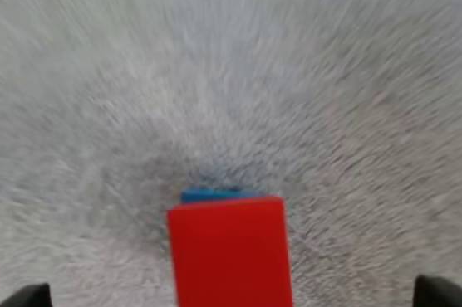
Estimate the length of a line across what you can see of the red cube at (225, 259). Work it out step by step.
Physical size ≈ 4.0 cm
Edge pixels: (173, 265), (288, 254)
Apparent size = √((288 - 173)² + (265 - 254)²) = 116 px
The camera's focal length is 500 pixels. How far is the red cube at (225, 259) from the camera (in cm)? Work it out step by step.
Depth = focal length · physical size / apparent size = 500 · 4.0 / 116 = 17.2 cm
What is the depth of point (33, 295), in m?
0.092
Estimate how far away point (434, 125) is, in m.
0.217
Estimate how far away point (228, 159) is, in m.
0.225
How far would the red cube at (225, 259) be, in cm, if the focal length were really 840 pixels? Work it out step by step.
Depth = focal length · physical size / apparent size = 840 · 4.0 / 116 = 29.0 cm
